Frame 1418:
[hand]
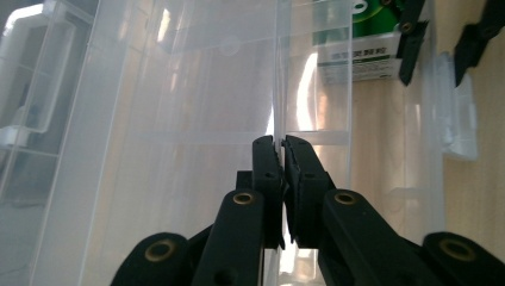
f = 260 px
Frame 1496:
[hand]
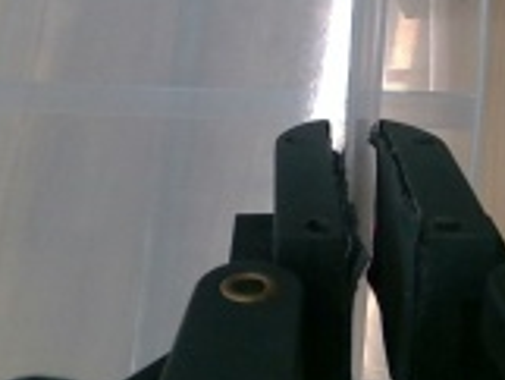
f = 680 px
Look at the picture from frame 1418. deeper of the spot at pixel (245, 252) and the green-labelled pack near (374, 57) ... The green-labelled pack near (374, 57).
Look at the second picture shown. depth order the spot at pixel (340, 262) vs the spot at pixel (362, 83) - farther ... The spot at pixel (362, 83).
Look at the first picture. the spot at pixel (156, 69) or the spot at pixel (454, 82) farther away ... The spot at pixel (156, 69).
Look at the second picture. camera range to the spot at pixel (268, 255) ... 0.092 m.
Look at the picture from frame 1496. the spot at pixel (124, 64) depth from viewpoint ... 0.203 m.
